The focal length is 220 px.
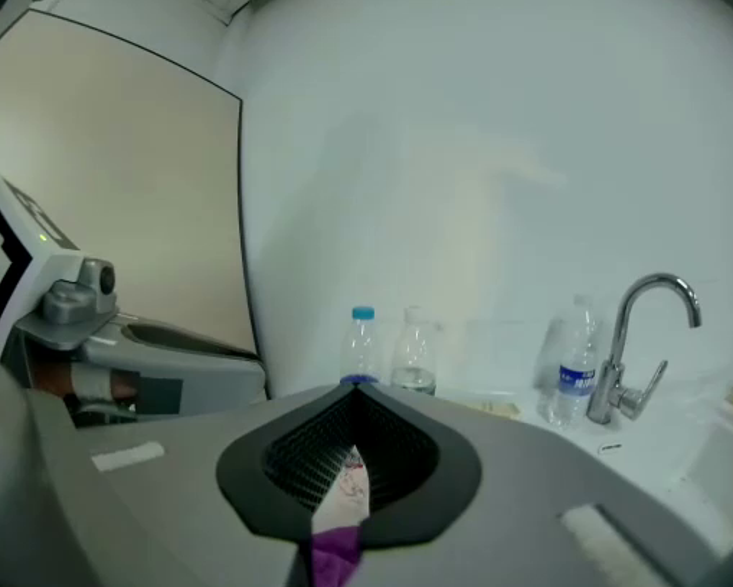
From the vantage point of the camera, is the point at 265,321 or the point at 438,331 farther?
the point at 265,321

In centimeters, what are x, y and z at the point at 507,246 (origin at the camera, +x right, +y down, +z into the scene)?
(26.9, -8.6, 36.7)

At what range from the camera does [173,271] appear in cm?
43.1

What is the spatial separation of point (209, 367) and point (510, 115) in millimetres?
609

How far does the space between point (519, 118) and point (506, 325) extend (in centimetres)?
43.3

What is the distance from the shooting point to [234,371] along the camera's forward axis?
0.107 metres

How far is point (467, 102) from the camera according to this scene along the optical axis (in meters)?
0.355

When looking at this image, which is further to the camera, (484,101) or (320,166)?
(320,166)

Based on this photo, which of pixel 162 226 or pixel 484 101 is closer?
pixel 484 101

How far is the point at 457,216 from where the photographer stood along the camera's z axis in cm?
39.8

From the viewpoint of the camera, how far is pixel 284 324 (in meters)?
0.580

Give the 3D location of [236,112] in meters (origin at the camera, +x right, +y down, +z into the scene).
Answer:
(-0.500, -0.690, 0.603)

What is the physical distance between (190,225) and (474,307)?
0.722 m

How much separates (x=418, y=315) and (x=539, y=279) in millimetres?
270

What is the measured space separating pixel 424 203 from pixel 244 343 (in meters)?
0.597

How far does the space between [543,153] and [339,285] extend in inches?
20.84

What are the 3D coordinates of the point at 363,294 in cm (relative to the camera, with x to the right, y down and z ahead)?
(-0.6, 0.2, 48.7)

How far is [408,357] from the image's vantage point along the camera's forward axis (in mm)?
291

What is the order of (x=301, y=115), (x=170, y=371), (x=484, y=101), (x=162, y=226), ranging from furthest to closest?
(x=301, y=115), (x=162, y=226), (x=484, y=101), (x=170, y=371)

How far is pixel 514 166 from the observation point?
342mm

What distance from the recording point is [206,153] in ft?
1.680

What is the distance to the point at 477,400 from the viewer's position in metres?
0.374

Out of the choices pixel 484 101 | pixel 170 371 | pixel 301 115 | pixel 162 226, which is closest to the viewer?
pixel 170 371
